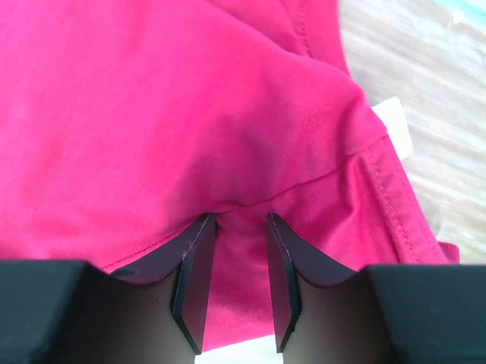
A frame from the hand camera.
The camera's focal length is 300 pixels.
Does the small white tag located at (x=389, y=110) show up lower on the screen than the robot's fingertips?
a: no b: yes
a

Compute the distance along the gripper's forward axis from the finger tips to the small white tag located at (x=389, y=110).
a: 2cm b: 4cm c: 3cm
b

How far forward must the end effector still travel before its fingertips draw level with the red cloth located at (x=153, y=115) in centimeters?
2cm

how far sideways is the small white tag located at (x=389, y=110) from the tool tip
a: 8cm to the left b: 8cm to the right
b

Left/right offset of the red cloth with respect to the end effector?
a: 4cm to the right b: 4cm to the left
b

